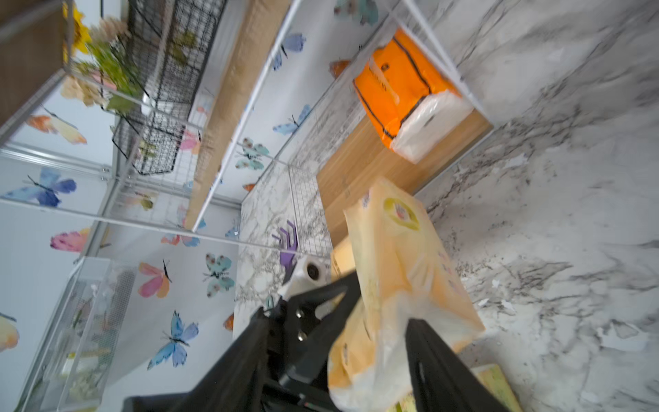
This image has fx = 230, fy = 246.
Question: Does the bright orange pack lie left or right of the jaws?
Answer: Right

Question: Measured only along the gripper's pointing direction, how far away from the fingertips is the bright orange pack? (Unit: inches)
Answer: 9.8 inches

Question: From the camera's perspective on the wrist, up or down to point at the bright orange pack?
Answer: Up

